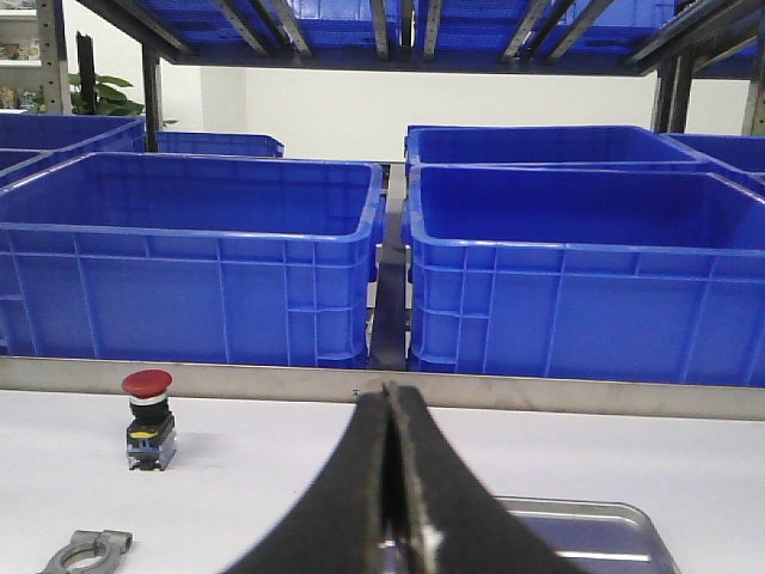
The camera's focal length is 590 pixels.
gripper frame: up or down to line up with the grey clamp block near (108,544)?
down

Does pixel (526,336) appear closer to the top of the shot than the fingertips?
yes

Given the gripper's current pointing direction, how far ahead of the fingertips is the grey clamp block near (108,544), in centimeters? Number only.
20.1

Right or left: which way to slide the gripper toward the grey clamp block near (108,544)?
left

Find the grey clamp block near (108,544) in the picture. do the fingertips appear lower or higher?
higher

